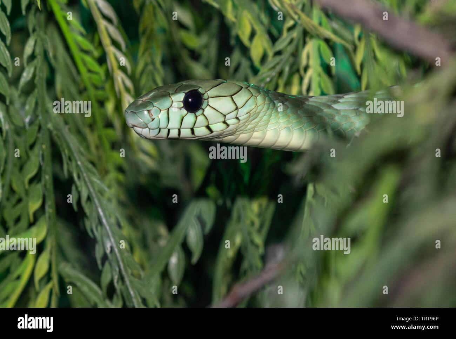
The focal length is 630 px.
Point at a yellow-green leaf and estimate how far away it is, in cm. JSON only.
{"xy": [41, 267], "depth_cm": 22.1}
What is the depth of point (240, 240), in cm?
25.3
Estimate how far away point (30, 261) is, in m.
0.23
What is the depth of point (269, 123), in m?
0.25
